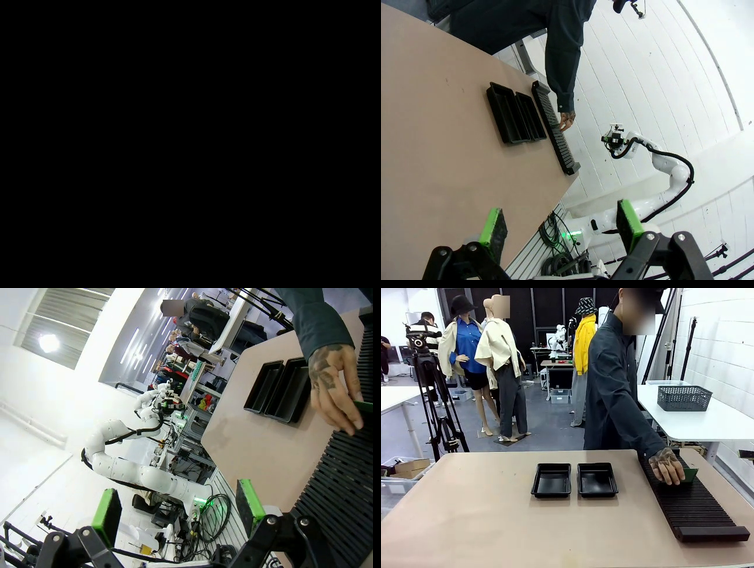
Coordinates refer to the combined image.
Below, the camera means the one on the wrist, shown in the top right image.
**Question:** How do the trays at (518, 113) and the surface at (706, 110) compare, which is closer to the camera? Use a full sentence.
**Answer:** Looking at the trays at (518, 113) and the surface at (706, 110), what sits nearer the lens is the trays at (518, 113).

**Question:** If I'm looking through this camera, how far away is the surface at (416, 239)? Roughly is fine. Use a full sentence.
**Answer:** Relative to the camera, the surface at (416, 239) sits at a depth of 22 centimetres.

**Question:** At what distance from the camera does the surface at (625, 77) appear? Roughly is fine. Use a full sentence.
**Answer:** The camera's distance to the surface at (625, 77) comes out to 205 centimetres.

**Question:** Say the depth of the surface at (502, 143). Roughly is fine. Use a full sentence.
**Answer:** The camera's distance to the surface at (502, 143) comes out to 56 centimetres.

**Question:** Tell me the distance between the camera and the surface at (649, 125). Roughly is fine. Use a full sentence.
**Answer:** The surface at (649, 125) is at a depth of 201 centimetres.

